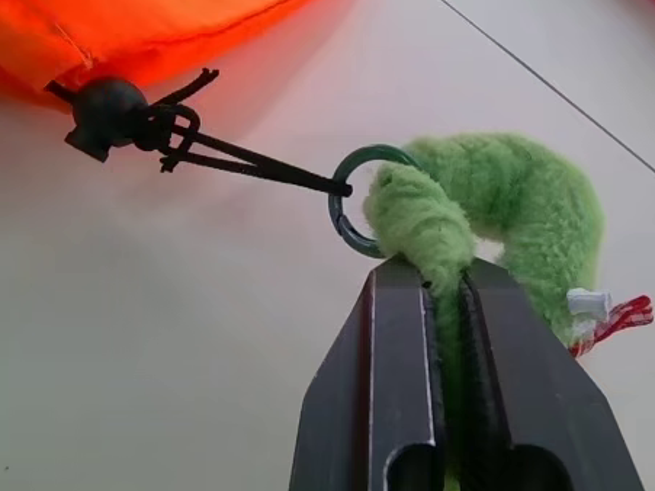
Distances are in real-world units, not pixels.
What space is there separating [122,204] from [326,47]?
0.389 ft

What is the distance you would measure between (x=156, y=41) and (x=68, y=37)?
2.5cm

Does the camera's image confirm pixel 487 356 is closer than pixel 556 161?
Yes

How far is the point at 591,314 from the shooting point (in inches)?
3.79

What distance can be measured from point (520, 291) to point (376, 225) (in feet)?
0.104

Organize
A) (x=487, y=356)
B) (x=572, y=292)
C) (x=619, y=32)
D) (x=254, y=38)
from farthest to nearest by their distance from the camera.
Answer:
(x=619, y=32) > (x=254, y=38) > (x=572, y=292) > (x=487, y=356)

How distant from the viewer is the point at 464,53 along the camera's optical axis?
0.882 feet

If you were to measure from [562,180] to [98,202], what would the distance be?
11.9 cm

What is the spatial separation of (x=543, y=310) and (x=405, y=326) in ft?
0.126

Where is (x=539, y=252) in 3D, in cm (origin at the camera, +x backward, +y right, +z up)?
(-10.2, 3.9, -0.1)

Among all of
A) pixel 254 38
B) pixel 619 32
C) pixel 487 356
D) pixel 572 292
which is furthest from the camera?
pixel 619 32

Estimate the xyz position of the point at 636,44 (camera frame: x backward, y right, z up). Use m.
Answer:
(-0.326, 0.185, 0.120)

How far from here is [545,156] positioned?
0.110 m

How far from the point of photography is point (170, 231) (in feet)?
0.519

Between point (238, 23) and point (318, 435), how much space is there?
0.180m

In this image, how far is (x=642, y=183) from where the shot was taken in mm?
241

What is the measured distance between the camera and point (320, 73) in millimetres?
226

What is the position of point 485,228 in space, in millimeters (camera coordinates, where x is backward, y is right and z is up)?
(-113, 32, 3)

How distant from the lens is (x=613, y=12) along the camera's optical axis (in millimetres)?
344

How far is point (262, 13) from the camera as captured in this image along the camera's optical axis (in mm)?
220

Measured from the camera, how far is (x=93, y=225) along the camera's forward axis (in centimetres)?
15.5

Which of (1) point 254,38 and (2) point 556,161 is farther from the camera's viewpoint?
(1) point 254,38

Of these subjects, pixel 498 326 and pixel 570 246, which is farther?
pixel 570 246
